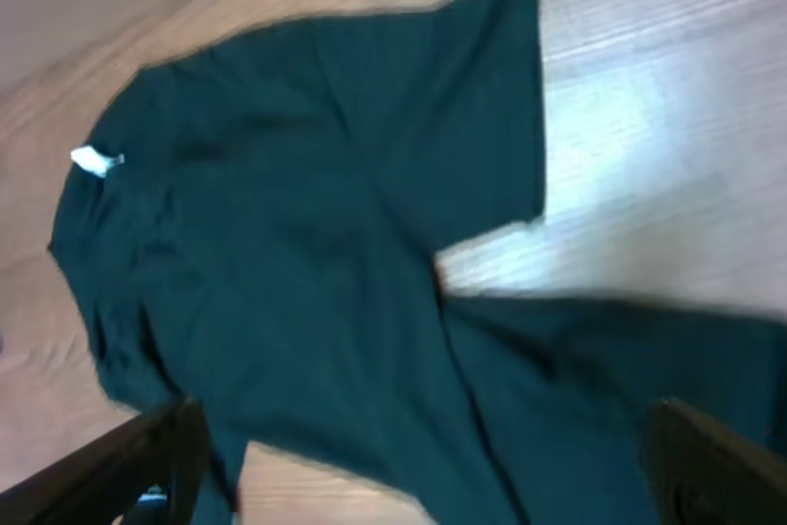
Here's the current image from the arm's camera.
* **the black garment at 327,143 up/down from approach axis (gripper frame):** down 32 millimeters
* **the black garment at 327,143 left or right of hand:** left
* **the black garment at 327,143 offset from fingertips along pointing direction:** 313 millimeters
